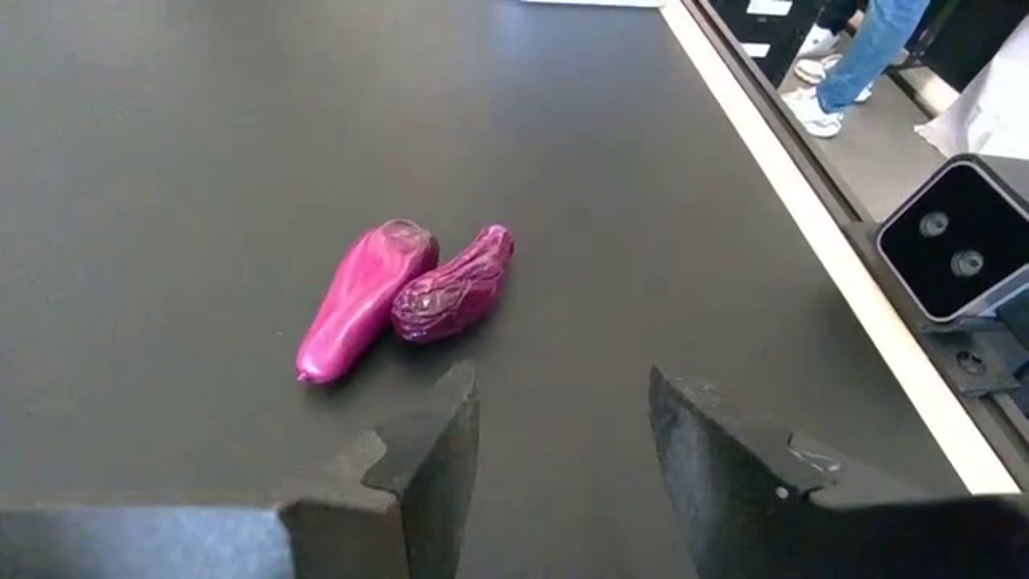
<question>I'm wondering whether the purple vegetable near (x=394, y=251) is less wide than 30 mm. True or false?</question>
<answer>True.</answer>
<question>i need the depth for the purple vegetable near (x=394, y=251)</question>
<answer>155 mm.</answer>
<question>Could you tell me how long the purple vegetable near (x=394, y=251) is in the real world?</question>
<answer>55 mm.</answer>
